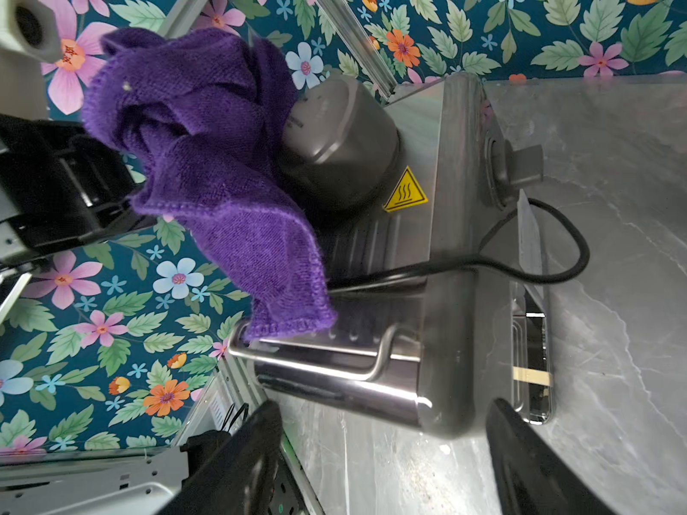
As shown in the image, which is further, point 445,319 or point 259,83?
point 259,83

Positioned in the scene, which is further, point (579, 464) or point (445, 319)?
point (579, 464)

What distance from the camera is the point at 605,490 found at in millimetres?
247

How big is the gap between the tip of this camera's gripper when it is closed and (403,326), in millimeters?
46

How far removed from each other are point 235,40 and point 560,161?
1.387 feet

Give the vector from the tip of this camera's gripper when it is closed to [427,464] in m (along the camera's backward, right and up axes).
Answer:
(-0.266, 0.097, -0.196)

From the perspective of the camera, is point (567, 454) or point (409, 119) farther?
point (567, 454)

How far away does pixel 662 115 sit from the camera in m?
0.308

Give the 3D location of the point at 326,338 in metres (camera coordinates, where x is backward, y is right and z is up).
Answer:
(-0.168, -0.008, -0.043)

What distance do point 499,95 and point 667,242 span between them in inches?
13.35

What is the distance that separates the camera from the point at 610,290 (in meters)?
0.290

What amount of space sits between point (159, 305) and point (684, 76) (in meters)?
0.942

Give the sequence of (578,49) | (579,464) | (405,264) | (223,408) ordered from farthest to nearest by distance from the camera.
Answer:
(223,408) → (578,49) → (579,464) → (405,264)

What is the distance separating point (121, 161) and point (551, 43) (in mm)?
538

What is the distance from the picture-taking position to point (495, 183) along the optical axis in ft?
0.549

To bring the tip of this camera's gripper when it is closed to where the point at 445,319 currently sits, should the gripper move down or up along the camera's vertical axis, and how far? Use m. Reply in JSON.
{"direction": "up", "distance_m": 0.023}

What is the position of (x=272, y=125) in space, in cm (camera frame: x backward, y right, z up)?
(-17.2, -4.0, 7.2)

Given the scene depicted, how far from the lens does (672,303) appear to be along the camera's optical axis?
0.253 m

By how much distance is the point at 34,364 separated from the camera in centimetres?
60.3

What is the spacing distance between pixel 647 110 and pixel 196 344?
92.9 centimetres

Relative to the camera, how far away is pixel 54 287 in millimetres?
576

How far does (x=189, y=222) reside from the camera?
0.148 metres

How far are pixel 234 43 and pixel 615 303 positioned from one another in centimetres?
40.4

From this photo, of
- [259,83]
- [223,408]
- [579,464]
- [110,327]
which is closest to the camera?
[259,83]

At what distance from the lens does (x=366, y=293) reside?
0.162 metres

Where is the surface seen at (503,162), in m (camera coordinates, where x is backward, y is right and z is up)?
(-0.170, 0.101, 0.056)

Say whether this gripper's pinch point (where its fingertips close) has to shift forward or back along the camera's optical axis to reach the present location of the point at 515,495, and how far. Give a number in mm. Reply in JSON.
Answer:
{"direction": "back", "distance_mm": 22}
